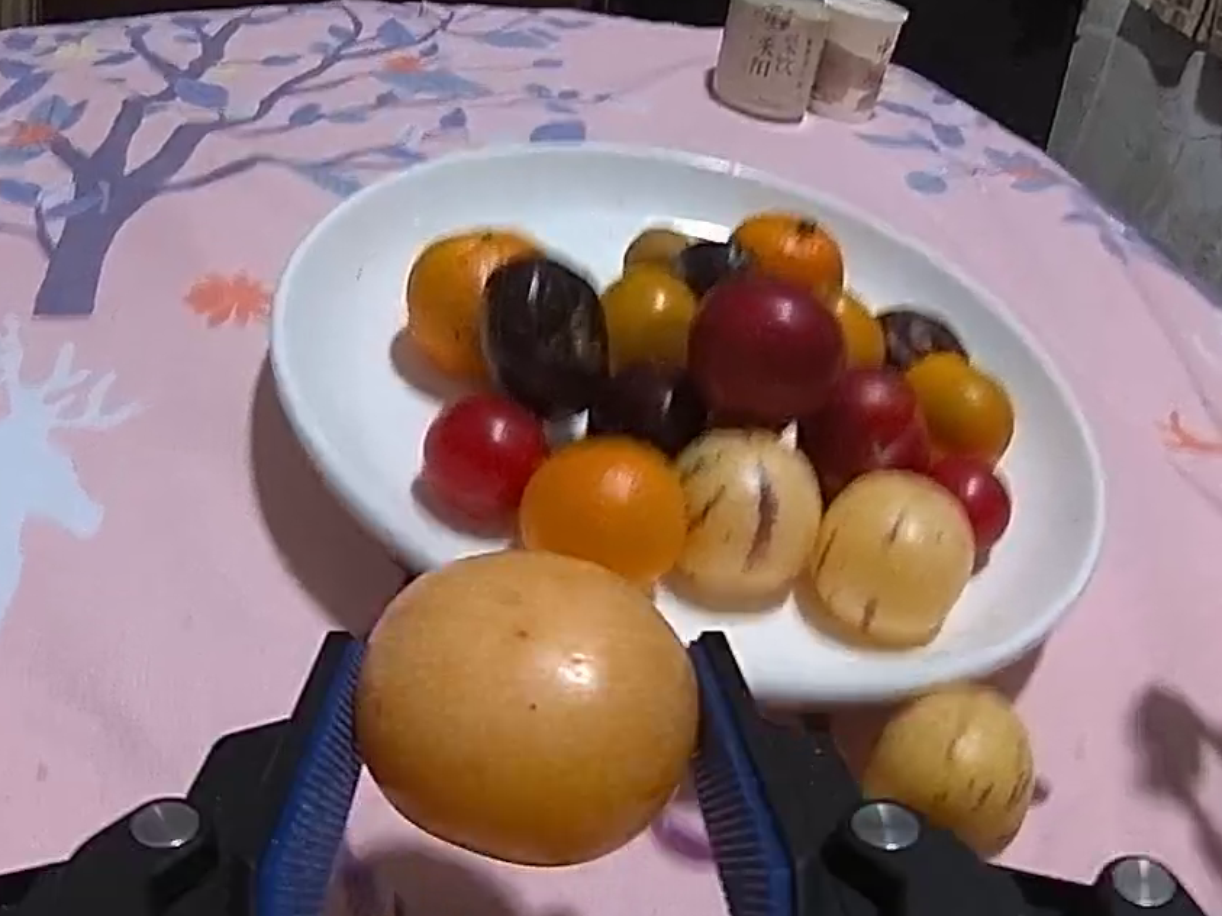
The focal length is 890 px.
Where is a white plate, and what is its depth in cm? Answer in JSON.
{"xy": [334, 296], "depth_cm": 26.5}
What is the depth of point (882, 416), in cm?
22.5
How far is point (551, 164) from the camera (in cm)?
34.2
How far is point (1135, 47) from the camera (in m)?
1.337
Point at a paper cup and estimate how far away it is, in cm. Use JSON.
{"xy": [858, 57], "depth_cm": 53.2}
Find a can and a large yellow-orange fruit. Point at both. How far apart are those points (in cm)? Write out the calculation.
Can: at (771, 45), depth ≈ 50.6 cm
Large yellow-orange fruit: at (529, 709), depth ≈ 9.8 cm
Difference in the image plane ≈ 31.8 cm
Depth difference = 50.6 − 9.8 = 40.8 cm
Straight-line distance = √(difference in the image plane² + depth difference²) = √(31.8² + 40.8²) = 51.7 cm
